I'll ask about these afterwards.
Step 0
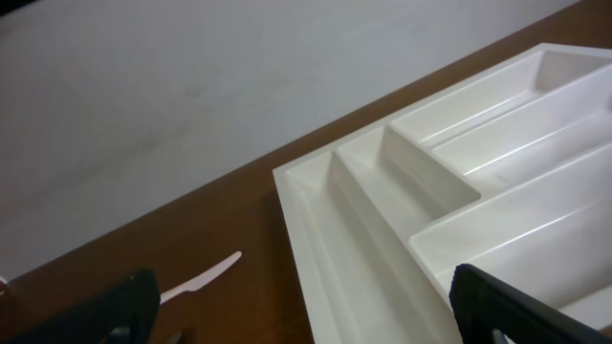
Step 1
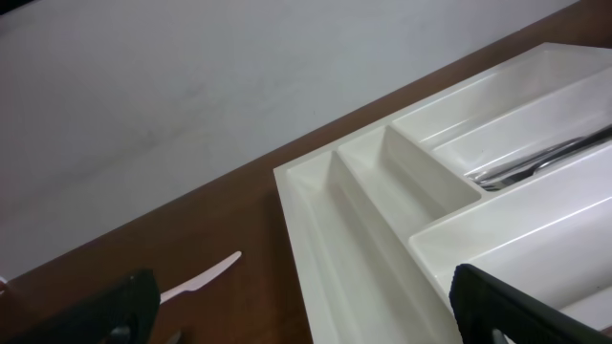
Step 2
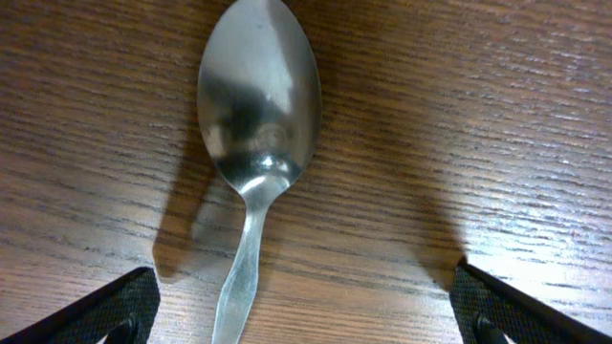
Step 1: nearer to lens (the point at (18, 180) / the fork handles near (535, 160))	The fork handles near (535, 160)
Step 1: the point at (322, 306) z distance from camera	0.240m
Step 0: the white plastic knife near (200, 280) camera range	0.389m
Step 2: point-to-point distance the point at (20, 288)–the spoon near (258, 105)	0.109m
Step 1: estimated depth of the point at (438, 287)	0.214m
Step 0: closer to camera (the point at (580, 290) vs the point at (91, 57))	The point at (580, 290)
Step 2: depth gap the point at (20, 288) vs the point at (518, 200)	0.021m
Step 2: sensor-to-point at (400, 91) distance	0.074m
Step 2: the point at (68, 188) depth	0.088m
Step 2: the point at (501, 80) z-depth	0.072m
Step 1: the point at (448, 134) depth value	0.439m
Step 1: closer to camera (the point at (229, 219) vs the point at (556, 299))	The point at (556, 299)
